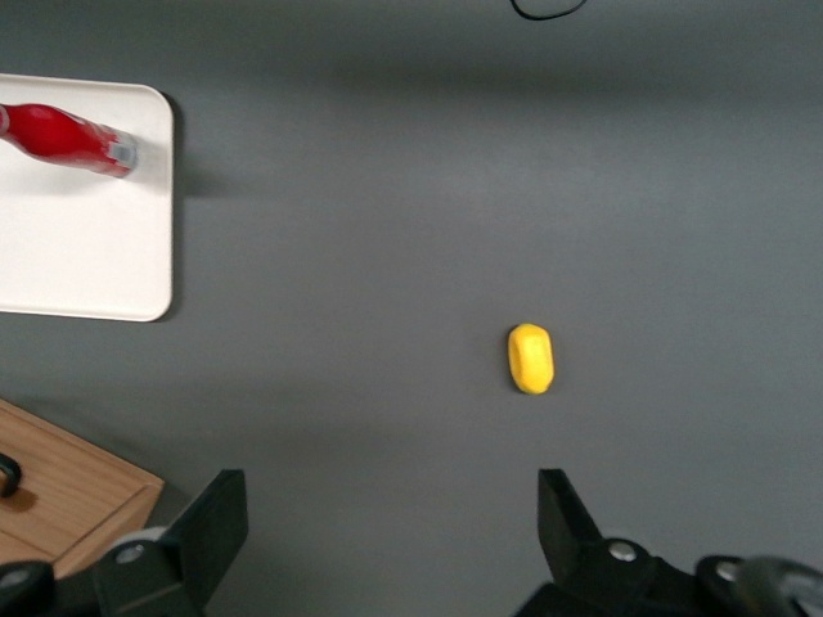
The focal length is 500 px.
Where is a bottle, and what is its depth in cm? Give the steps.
Pixel: (49, 134)
Edges: (60, 164), (73, 115)
Span in pixels = sqrt((73 - 60)^2 + (164 - 115)^2) = 51 px
Real span ≈ 4.7 cm
Distance = focal length * real span / span in pixels = 500 * 4.7 / 51 = 46.1 cm
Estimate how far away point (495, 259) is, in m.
0.583
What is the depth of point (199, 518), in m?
0.115
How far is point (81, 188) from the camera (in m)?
0.567
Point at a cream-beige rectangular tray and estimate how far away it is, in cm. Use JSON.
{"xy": [84, 234], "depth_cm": 57.5}
